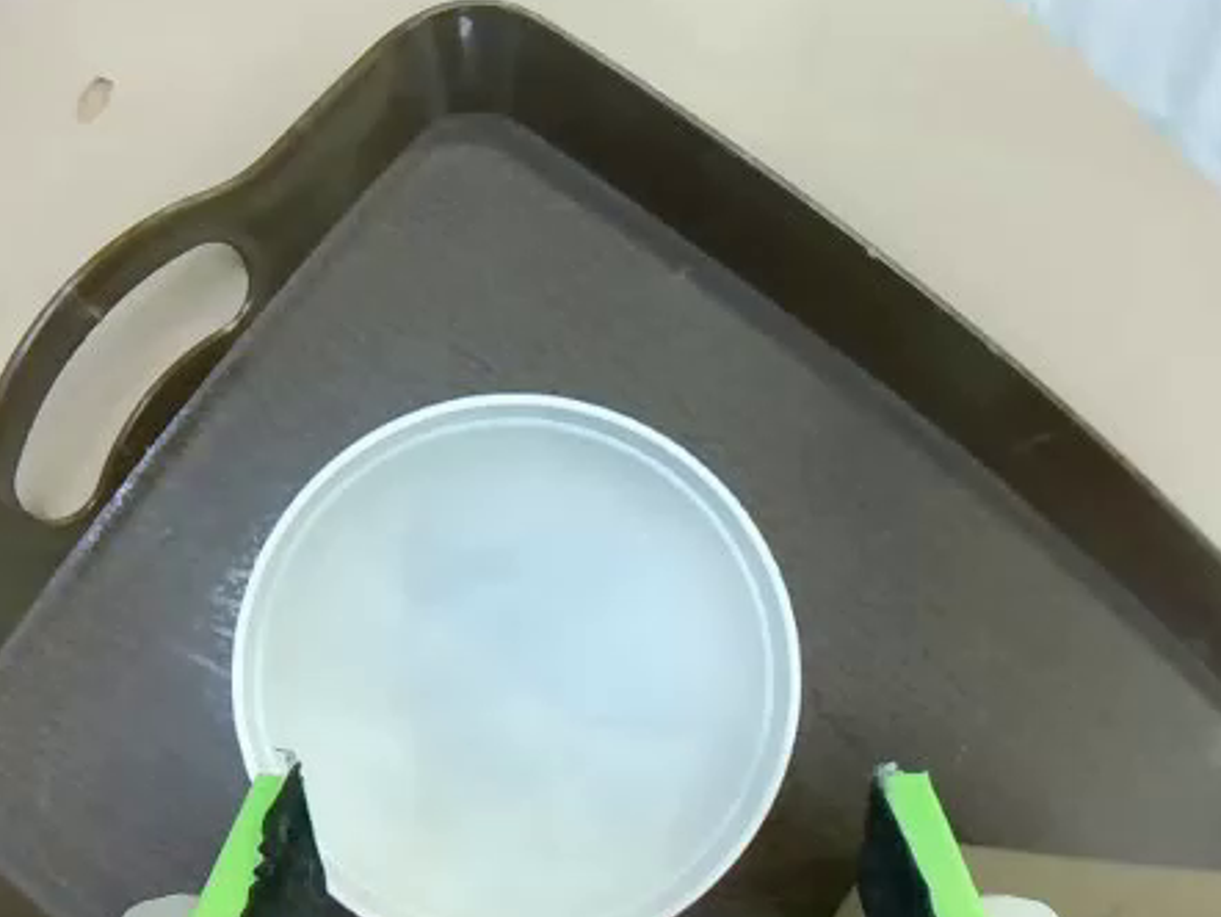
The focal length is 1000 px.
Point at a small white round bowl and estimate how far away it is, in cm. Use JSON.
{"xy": [509, 655], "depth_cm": 22.7}
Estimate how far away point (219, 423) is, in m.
0.245
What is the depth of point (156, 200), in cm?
25.5
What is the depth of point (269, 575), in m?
0.190
